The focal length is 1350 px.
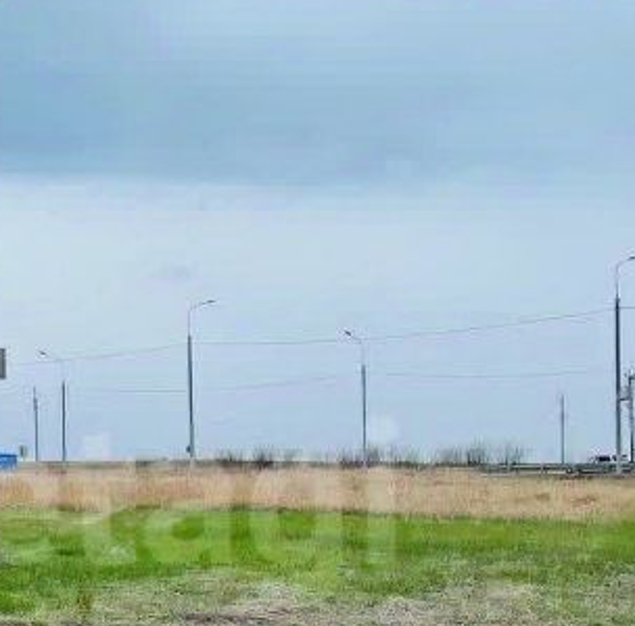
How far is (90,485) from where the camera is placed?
39748 mm

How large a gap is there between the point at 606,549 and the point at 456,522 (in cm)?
703

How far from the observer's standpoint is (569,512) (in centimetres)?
3557

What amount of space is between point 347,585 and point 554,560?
5.71m

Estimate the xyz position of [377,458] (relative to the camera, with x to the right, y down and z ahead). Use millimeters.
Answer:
(3075, 7709, 72647)

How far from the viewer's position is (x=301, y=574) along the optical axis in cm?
1839

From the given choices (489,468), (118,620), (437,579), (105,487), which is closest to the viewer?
(118,620)

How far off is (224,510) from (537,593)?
1651cm

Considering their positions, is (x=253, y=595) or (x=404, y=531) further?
(x=404, y=531)

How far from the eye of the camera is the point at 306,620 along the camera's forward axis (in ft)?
43.9

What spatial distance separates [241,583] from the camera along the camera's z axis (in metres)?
17.2

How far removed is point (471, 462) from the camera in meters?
80.9

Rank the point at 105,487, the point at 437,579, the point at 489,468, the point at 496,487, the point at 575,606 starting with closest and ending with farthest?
the point at 575,606 → the point at 437,579 → the point at 105,487 → the point at 496,487 → the point at 489,468

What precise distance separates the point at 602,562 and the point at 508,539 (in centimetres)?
456

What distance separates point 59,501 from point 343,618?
2070cm

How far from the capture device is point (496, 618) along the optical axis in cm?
1374

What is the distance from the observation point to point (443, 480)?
52891mm

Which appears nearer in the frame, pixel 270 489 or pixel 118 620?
pixel 118 620

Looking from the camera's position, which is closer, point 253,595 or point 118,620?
point 118,620

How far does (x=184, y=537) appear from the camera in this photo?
25207mm

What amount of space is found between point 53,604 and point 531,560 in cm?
948

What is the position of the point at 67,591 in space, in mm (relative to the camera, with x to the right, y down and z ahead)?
(-2885, 3220, 15481)

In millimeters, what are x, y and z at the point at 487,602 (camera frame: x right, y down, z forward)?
(1868, 3216, 15414)
